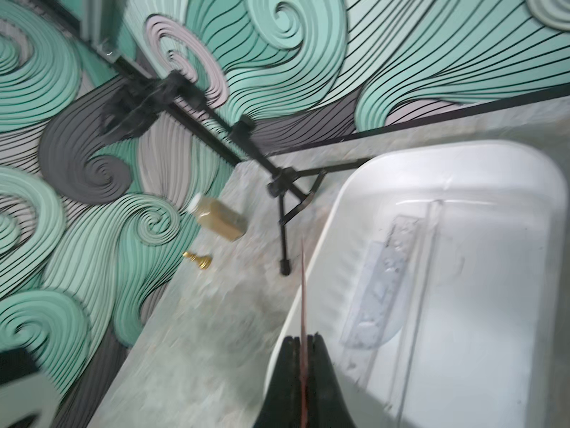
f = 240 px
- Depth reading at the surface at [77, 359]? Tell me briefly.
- The range from the camera to the surface at [77, 359] is 56.3 cm.
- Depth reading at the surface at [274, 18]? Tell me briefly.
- The range from the camera to the surface at [274, 18] is 33.6 cm.
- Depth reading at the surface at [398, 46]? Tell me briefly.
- The range from the camera to the surface at [398, 46] is 28.3 cm.
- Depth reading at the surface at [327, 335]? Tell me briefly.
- The range from the camera to the surface at [327, 335] is 24.1 cm.
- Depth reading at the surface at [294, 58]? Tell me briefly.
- The range from the camera to the surface at [294, 58] is 36.8 cm.
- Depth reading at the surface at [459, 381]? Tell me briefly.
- The range from the camera to the surface at [459, 381] is 16.2 cm.
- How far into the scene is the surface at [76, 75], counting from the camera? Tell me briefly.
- The estimated depth of the surface at [76, 75] from the camera is 54.1 cm.
